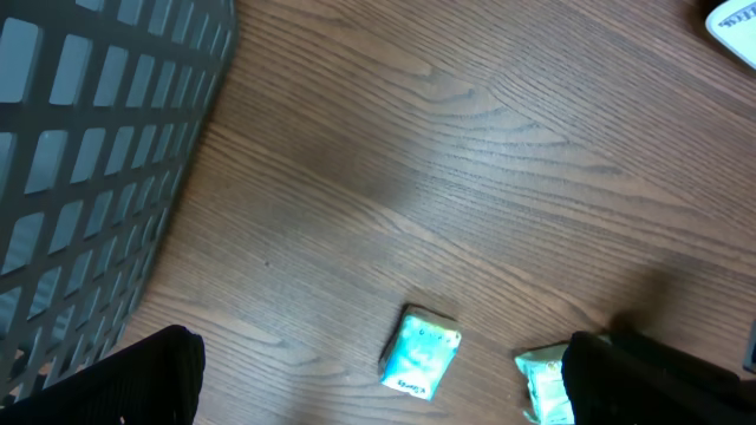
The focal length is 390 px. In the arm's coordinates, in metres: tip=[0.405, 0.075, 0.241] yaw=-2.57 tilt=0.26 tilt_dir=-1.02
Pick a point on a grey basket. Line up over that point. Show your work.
Grey basket: pixel (113, 64)
Where the gripper would land: (378, 196)
Gap right in the image: about -0.111 m
Gap up in the image: about 0.079 m
Image right, in the arm's axes = (cos(yaw), sin(yaw)) = (cos(-2.57), sin(-2.57)) = (-0.841, -0.541)
Image up, in the arm's axes = (-sin(yaw), cos(yaw)) = (0.541, -0.841)
Move = gap right * image right + gap up * image up = -0.111 * (-0.841, -0.541) + 0.079 * (0.541, -0.841) = (0.136, -0.006) m
Target = tip + move = (0.405, 0.075) + (0.136, -0.006) = (0.541, 0.069) m
Distance to move = sqrt(0.136^2 + (-0.006)^2) = 0.136 m
Lined up to begin with (within 0.02 m)? 0.136 >= 0.02, so no
